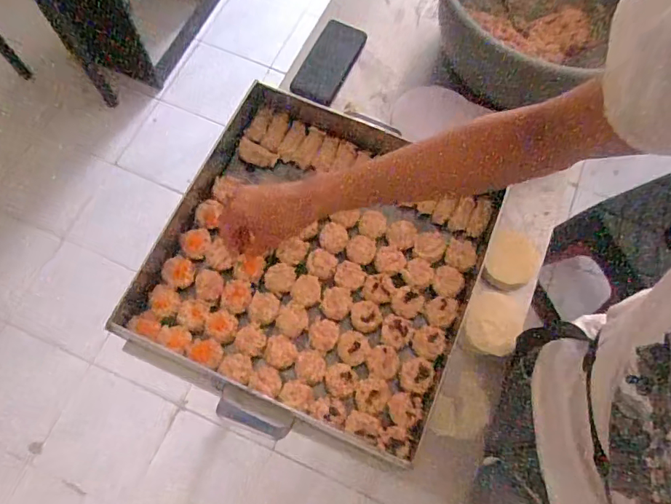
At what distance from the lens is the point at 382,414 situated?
60.0 cm

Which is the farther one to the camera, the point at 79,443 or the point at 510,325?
the point at 79,443

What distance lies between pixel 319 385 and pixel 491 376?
8.81 inches

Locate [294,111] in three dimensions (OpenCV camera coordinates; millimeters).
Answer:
(-63, -216, 731)

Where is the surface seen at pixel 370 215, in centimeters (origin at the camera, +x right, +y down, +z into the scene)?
(5.2, -5.3, 70.2)

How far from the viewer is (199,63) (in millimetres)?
1751

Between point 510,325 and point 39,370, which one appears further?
point 39,370

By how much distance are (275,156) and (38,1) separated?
1.219 m

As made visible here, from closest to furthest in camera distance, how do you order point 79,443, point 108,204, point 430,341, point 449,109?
point 430,341 → point 449,109 → point 79,443 → point 108,204

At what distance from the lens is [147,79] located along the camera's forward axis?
173.4 centimetres

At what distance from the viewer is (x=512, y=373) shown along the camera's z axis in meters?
0.613

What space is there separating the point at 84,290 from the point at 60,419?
42.8cm

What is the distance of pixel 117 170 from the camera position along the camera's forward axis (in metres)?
1.615

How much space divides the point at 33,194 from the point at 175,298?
1.235 m

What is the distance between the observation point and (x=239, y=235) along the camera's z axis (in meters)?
0.680

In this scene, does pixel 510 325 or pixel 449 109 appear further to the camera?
pixel 449 109

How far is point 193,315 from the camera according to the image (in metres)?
0.637

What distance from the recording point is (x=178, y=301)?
64.0 cm

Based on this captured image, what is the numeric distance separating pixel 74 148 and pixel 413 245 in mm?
1460

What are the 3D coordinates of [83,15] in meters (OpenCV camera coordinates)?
(-0.797, -0.746, 1.503)

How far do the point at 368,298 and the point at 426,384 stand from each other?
0.450 ft

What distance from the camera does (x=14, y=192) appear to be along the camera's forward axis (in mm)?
1537

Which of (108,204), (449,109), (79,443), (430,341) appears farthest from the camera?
(108,204)
